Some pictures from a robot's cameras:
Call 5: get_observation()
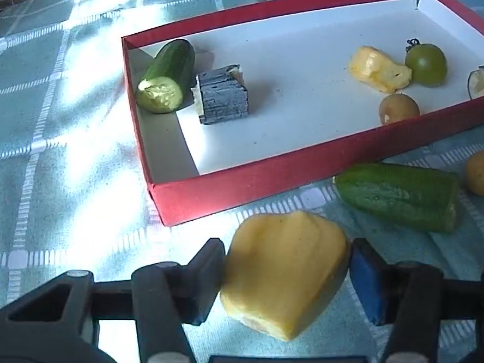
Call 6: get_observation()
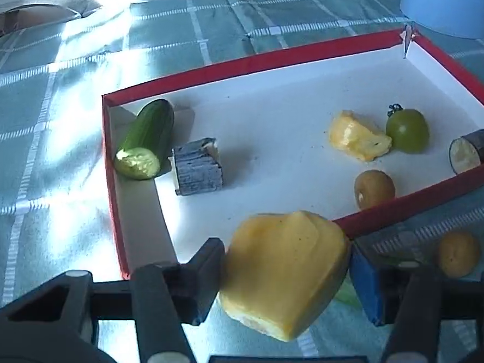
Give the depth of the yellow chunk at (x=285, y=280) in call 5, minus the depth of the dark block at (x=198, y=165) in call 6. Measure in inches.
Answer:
-5.1 in
